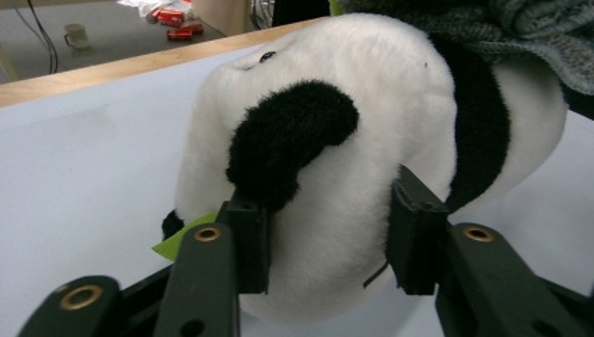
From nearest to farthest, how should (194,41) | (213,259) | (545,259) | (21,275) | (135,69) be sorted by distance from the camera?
1. (213,259)
2. (21,275)
3. (545,259)
4. (135,69)
5. (194,41)

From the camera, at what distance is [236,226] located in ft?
0.25

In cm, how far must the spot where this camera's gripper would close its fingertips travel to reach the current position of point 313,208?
0.9

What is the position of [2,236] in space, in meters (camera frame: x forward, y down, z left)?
(0.170, 0.038, 0.166)

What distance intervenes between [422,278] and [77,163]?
23.3 centimetres

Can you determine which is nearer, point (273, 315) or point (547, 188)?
point (273, 315)

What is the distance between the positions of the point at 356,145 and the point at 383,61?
1.22 inches

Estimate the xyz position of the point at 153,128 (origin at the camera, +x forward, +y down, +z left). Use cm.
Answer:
(25.0, -3.3, 11.8)

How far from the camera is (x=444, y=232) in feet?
0.23

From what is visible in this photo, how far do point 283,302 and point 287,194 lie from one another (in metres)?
0.06

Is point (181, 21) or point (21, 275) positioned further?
point (181, 21)

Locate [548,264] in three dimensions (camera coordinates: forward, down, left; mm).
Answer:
(218, 69, -182)

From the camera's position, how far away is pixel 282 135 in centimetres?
8.8

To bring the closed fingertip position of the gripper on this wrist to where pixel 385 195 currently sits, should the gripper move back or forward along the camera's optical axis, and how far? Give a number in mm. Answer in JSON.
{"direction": "back", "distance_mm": 23}

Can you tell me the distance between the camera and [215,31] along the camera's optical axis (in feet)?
6.25

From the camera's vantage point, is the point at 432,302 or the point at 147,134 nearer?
the point at 432,302

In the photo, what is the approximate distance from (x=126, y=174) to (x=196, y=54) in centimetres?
23.4

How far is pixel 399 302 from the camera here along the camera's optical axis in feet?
0.59

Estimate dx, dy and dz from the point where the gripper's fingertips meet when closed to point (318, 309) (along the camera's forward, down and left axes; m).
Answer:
(0.008, 0.049, 0.001)

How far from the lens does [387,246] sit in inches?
3.65

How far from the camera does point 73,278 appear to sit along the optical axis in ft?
0.53

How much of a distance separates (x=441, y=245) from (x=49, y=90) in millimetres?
365

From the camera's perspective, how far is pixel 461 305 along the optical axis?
63mm

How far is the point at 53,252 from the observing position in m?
0.17

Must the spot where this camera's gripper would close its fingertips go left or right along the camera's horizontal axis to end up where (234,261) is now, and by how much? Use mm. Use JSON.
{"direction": "left", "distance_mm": 22}

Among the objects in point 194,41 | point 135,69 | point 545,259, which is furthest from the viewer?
point 194,41

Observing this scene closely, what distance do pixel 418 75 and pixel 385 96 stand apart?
0.045 ft
